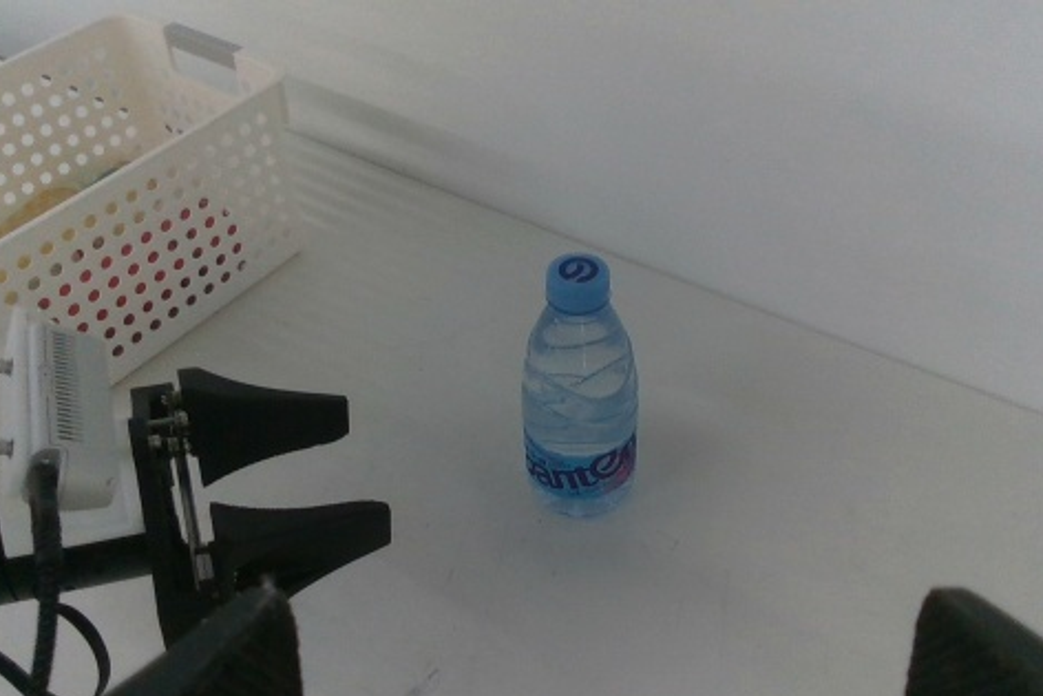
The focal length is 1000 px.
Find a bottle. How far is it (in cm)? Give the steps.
Position in the image: (577, 376)
Opposite edges: (522, 385), (637, 385)
Span in pixels = 637 - 522 = 115 px
Actual span ≈ 6.1 cm
Depth = focal length · actual span / span in pixels = 1000 · 6.1 / 115 = 53.0 cm
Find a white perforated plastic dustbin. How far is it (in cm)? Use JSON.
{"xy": [80, 199], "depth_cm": 56.2}
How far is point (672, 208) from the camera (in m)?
0.717
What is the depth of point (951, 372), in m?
0.670
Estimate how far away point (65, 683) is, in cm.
52.0
